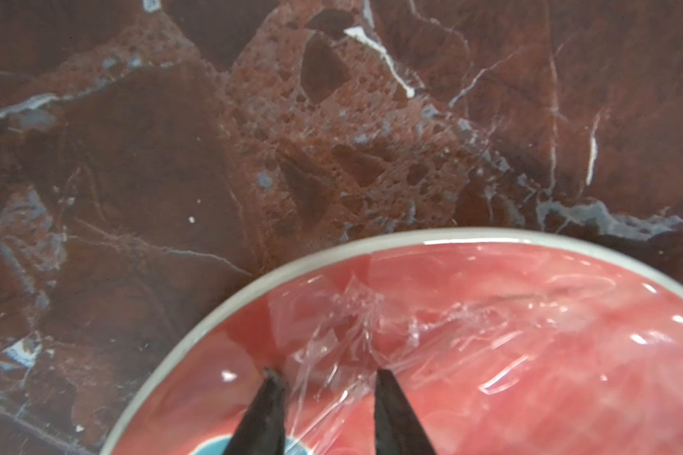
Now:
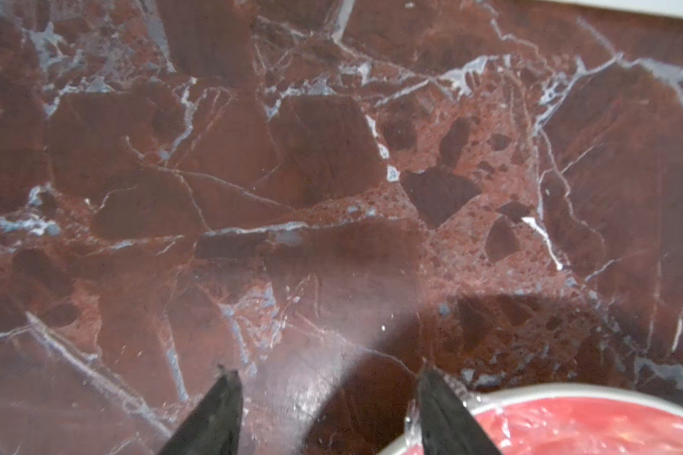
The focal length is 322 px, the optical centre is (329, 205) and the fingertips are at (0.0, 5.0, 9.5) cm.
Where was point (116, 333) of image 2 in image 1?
out of view
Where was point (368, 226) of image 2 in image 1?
[136, 83]
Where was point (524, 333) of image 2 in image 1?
[379, 195]
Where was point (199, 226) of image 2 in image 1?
out of view
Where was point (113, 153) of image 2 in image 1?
out of view
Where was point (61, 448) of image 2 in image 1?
out of view
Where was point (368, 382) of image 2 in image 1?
[190, 292]
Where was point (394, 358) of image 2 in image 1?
[215, 257]
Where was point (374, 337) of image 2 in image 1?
[182, 233]
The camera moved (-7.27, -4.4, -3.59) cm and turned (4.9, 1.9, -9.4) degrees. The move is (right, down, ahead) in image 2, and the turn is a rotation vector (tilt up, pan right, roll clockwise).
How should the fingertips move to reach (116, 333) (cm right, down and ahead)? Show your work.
In image 1: out of view, so can't triangulate
Depth: about 13.8 cm
Right of the camera: about -9.1 cm
Down from the camera: about 5.1 cm
Offset = (right, down, depth) - fingertips = (-9.1, 5.1, 13.8) - (0.0, 5.0, 9.5) = (-9.1, 0.1, 4.3) cm
Between the fingers? no
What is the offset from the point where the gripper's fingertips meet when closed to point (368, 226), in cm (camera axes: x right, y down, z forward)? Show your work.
In image 1: (136, 83)
Lens distortion: small
Corrected for the turn = (136, 83) rotated by (-4.9, -1.9, 9.4) degrees = (148, 81)
Shift in x = 148 - 368 = -220 px
Pixels from centre = 148 - 329 = -181 px
Depth = (focal length * move right - pixels from centre * move ahead) / shift = (322 * (-7.27) - (-181) * (-3.59)) / (-220) = (-2340.94 - 649.79) / (-220) = -2990.73 / (-220) = 13.6 cm
Right of the camera = (x - centre x) * depth / focal length = (368 - 329) * 13.6 / 322 = 1.6 cm
Down from the camera = (y - centre y) * depth / focal length = (226 - 205) * 13.6 / 322 = 0.9 cm
Offset = (right, down, depth) - fingertips = (1.6, 0.9, 13.6) - (0.0, 5.0, 9.5) = (1.6, -4.1, 4.1) cm
Between the fingers? no
